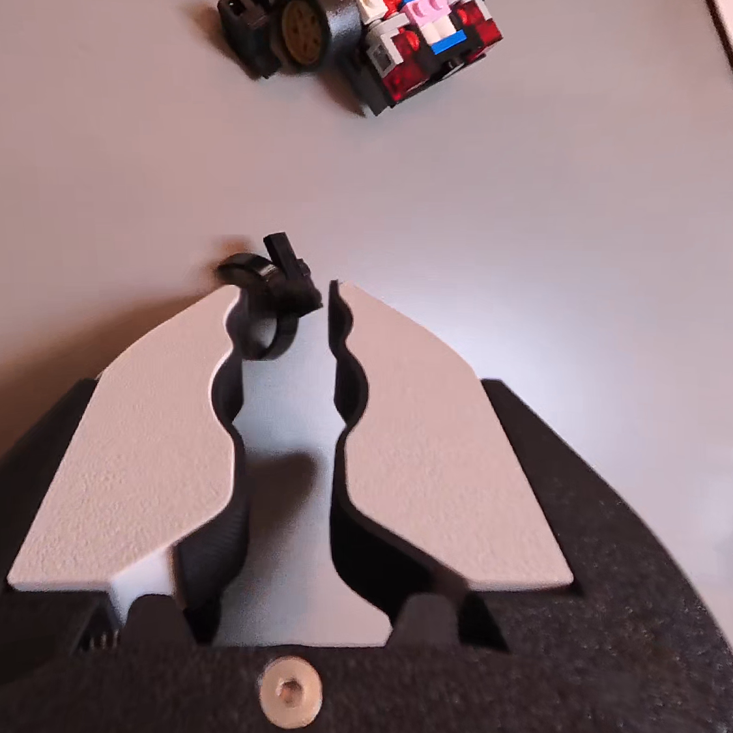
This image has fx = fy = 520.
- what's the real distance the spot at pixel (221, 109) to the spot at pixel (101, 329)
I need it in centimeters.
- 7.5 centimeters
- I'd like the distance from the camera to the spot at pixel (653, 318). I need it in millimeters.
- 237 millimeters
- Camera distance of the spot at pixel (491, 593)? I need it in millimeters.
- 67 millimeters
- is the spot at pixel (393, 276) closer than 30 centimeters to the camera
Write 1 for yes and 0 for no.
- 1
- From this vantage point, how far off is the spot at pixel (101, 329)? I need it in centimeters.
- 12.5 centimeters
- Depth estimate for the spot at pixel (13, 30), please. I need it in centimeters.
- 11.7 centimeters
